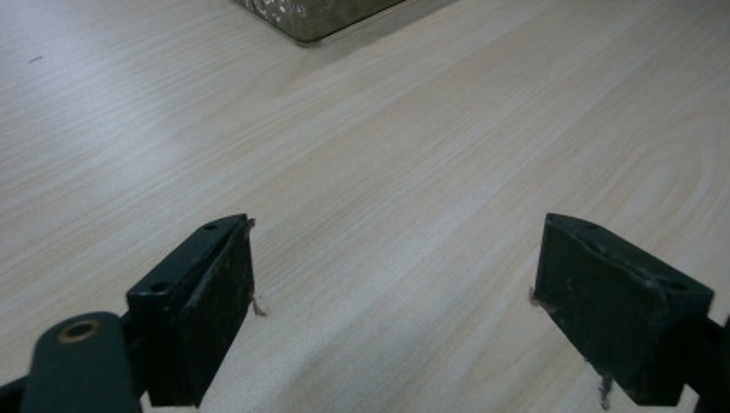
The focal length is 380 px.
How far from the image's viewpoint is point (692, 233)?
6.21 inches

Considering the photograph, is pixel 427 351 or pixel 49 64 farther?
pixel 49 64

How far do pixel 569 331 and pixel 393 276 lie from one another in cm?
7.1

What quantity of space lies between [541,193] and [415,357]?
97 millimetres

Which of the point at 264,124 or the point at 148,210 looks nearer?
the point at 148,210

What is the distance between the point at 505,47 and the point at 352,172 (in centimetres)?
15.0

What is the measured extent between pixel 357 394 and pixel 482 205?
0.10 metres

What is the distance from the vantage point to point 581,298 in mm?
83

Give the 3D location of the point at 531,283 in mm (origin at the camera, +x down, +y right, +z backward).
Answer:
(30, 65, -145)

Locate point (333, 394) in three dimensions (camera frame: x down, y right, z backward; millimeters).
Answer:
(62, -11, -122)

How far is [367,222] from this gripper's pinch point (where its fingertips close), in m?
0.05

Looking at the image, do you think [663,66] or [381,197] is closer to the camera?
[381,197]

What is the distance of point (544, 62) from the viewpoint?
23.7 cm

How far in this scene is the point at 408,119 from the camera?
0.673 ft

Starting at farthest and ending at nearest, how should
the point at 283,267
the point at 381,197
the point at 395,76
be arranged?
the point at 395,76, the point at 381,197, the point at 283,267

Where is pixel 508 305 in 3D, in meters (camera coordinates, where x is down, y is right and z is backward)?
(0.037, 0.054, -0.140)

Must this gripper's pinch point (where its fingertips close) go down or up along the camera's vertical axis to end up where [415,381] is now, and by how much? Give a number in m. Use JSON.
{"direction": "down", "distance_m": 0.051}

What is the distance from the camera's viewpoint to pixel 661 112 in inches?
8.10

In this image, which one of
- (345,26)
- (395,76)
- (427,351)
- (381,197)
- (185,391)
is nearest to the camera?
(185,391)

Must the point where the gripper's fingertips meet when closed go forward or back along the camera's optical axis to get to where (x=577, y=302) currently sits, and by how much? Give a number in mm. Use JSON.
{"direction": "back", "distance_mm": 30}

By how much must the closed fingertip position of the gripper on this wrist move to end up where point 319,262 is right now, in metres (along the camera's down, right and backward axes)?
(0.015, -0.028, -0.039)

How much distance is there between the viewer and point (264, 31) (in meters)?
0.27

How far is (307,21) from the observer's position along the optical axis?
0.24 meters

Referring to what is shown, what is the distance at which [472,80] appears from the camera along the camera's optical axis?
227 mm

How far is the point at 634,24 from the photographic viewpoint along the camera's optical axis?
0.26 m

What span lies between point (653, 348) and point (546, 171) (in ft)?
0.42
